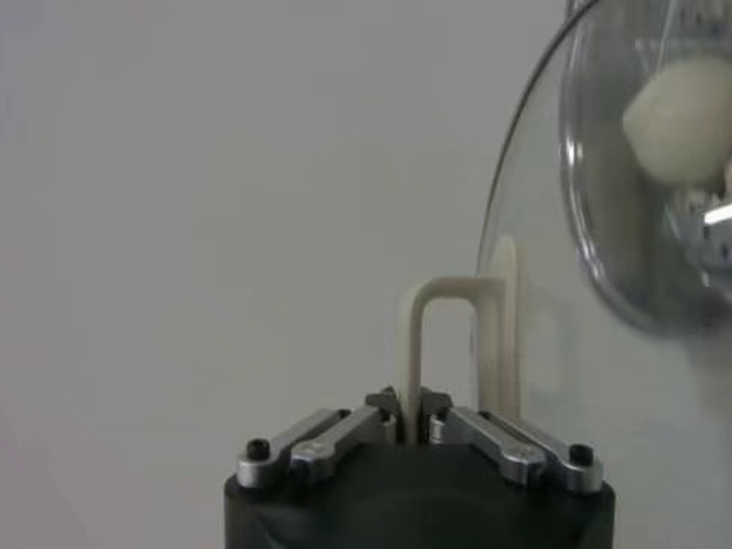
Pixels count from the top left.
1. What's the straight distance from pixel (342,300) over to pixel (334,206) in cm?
10.7 cm.
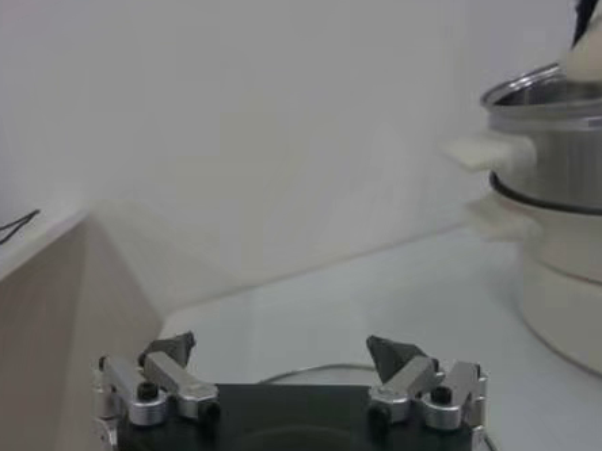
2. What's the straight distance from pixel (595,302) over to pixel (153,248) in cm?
56.8 cm.
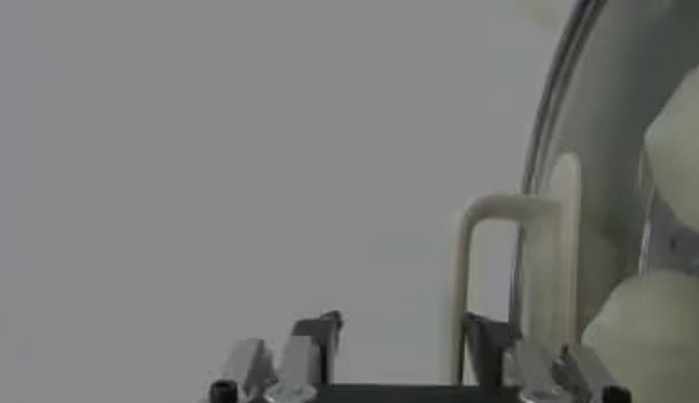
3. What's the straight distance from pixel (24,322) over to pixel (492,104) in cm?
46.1 cm.
